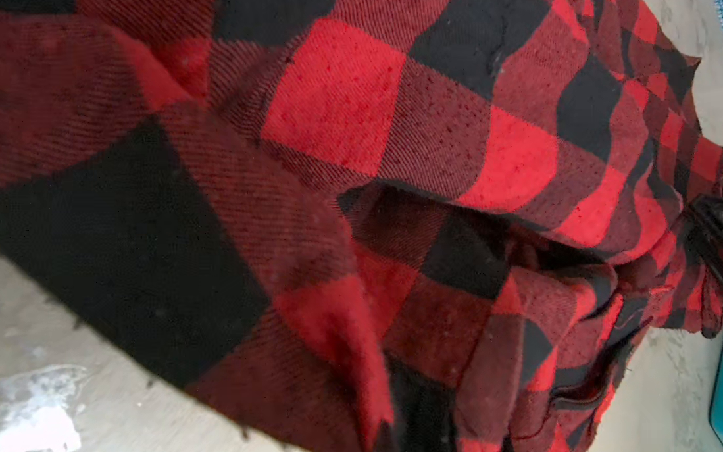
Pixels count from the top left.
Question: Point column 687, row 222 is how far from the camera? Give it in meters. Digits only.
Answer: 0.356

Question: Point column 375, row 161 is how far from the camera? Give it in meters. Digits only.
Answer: 0.137

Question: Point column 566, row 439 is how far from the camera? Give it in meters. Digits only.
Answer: 0.281

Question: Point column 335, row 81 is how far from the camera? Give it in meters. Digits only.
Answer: 0.122

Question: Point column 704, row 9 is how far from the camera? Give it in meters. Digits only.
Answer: 0.449

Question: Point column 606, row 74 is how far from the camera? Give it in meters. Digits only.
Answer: 0.188

